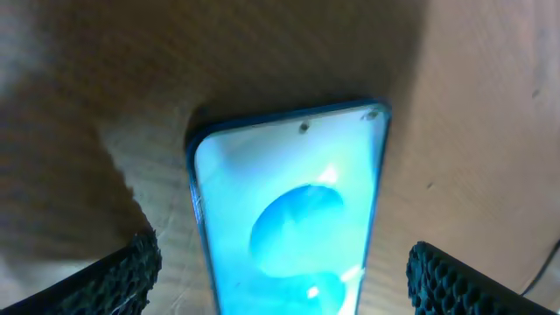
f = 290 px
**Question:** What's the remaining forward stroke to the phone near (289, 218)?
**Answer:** 0.016m.

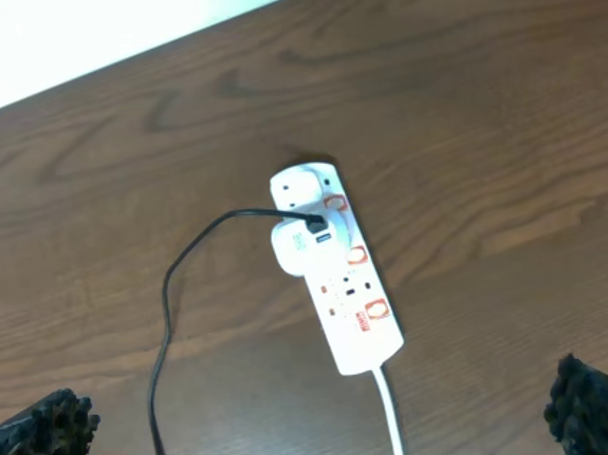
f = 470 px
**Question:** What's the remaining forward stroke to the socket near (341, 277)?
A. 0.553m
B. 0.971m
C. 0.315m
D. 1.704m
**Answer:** C.

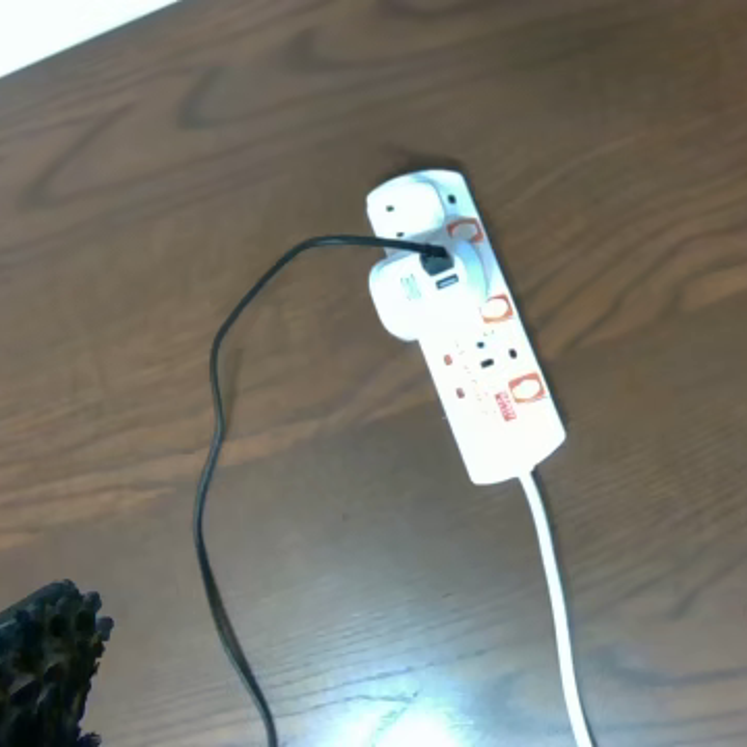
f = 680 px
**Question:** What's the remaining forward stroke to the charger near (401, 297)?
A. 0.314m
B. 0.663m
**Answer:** A.

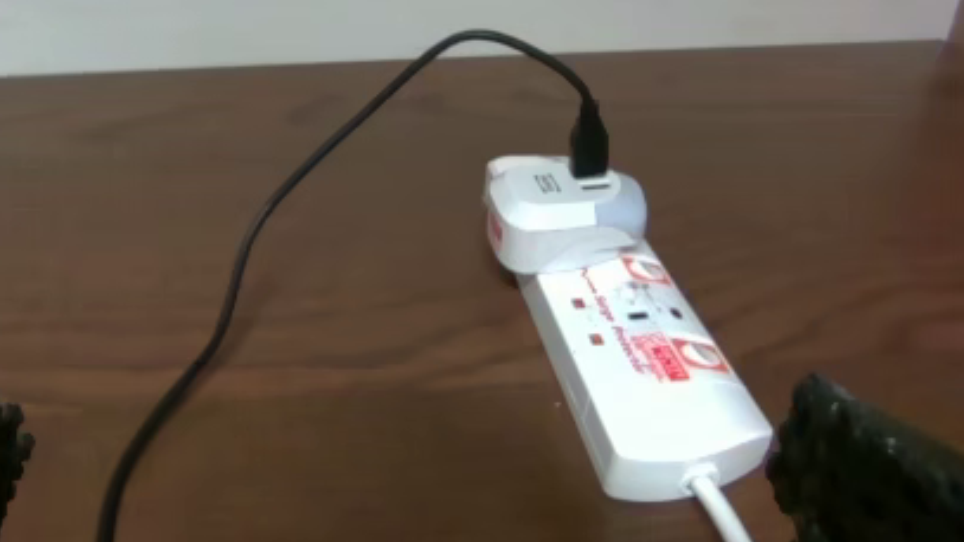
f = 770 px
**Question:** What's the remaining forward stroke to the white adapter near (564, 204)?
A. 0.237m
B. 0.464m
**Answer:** A.

